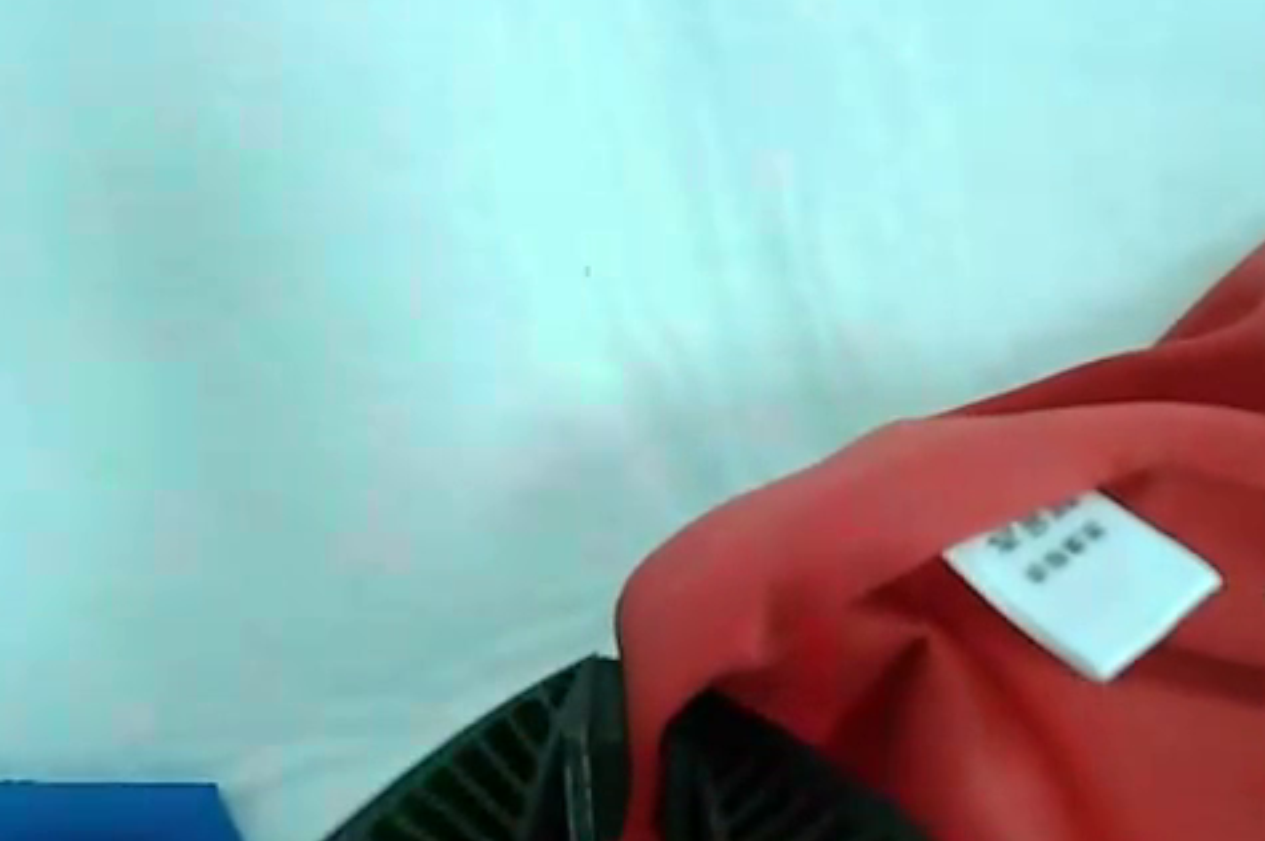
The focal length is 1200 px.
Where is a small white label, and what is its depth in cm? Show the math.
Position in the image: (1079, 584)
Edges: (1032, 635), (1128, 508)
Size in pixels = sqrt((1128 - 1032)**2 + (635 - 508)**2) = 159 px
Actual size ~ 1.8 cm
Depth = focal length * actual size / size in pixels = 1200 * 1.8 / 159 = 13.6 cm
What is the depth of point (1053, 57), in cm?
14.4
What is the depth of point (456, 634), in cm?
17.6
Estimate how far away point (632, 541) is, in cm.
16.6
